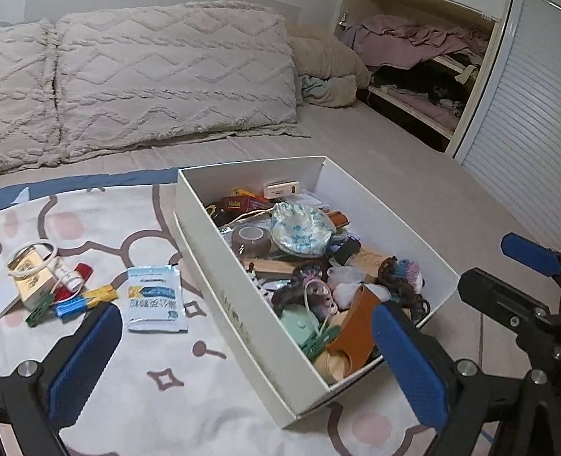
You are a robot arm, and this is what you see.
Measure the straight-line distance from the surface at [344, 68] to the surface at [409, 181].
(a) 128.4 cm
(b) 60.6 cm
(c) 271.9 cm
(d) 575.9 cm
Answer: (b) 60.6 cm
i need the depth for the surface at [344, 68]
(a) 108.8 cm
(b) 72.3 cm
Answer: (a) 108.8 cm
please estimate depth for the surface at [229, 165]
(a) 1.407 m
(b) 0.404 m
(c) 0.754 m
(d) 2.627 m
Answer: (b) 0.404 m
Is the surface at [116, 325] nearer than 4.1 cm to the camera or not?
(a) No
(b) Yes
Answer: (a) No
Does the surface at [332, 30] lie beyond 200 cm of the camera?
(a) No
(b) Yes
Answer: (a) No
